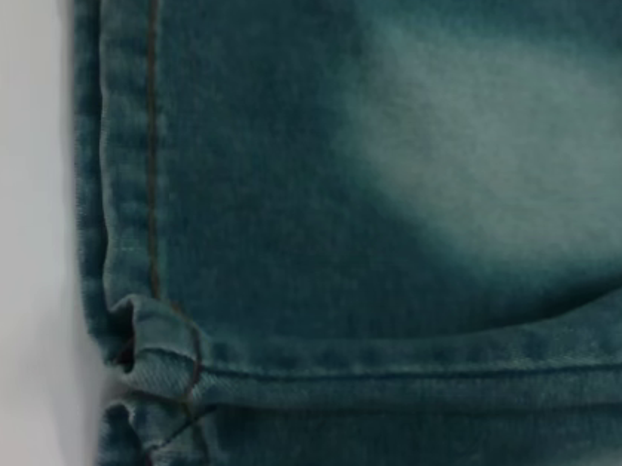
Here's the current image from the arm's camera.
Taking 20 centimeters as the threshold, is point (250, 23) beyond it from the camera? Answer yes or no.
yes
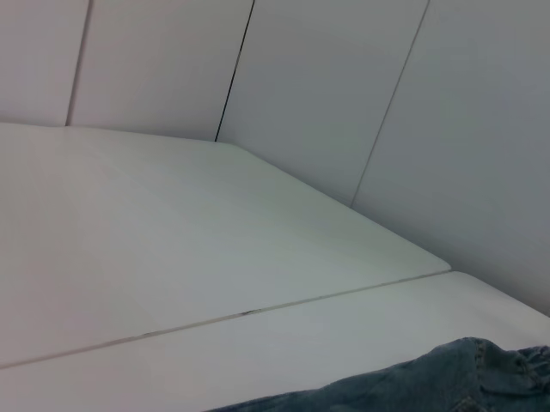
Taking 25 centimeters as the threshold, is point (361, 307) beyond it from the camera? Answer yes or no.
yes
